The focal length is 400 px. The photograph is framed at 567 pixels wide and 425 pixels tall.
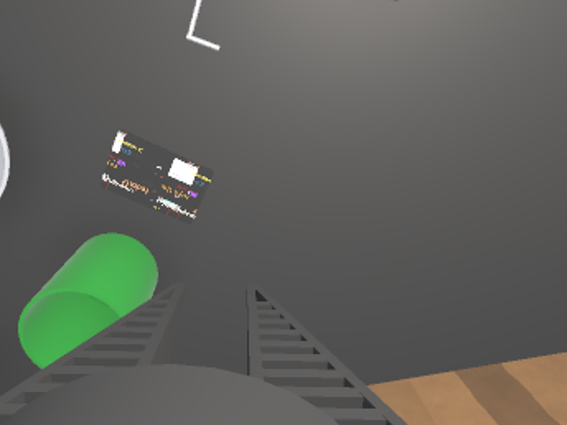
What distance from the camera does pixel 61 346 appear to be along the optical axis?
0.29 metres

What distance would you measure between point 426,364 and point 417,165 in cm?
21.8

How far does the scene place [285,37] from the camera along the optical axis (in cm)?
32.7

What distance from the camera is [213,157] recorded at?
0.35m

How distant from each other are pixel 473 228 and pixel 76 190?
14.30 inches

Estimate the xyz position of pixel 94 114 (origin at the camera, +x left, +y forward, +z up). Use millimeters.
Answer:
(156, 324, 80)

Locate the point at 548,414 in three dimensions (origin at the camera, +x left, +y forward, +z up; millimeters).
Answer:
(-417, 666, -324)

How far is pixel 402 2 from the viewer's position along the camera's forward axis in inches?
13.05

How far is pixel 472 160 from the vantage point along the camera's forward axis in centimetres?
37.7

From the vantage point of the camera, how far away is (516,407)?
2.243ft

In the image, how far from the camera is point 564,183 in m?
0.39

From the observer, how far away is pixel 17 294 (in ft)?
1.18

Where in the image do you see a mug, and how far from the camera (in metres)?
(79, 315), 0.337 metres

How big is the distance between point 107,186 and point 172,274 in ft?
0.33

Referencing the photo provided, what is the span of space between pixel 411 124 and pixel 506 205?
12.2 centimetres

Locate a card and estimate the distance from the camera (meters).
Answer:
(155, 177), 0.344 meters
